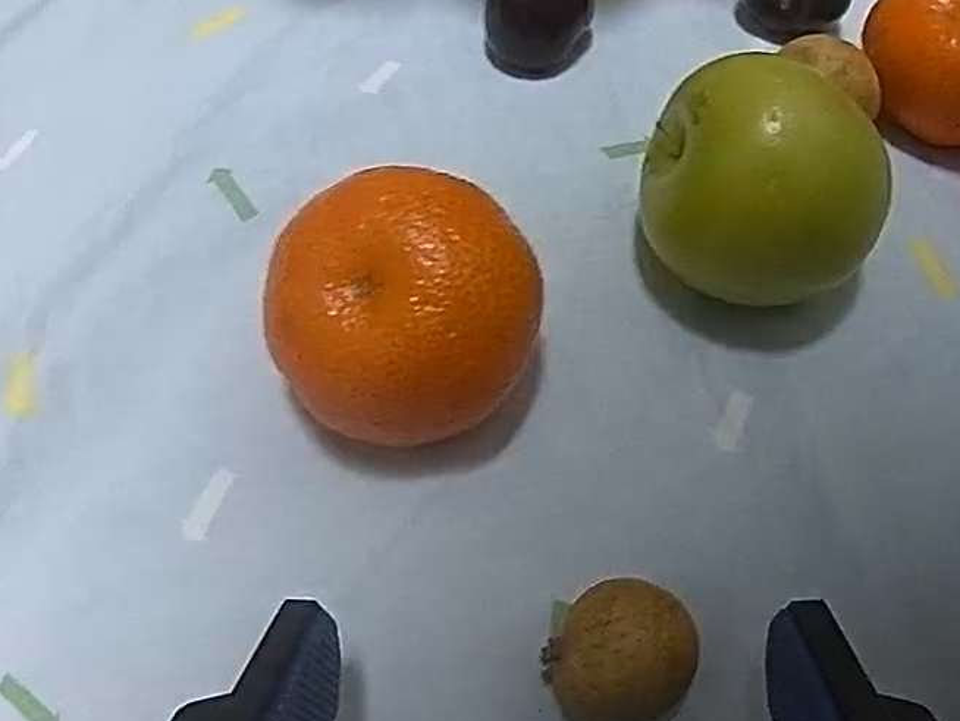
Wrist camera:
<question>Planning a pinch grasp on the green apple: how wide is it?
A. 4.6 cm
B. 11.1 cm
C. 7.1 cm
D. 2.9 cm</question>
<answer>A</answer>
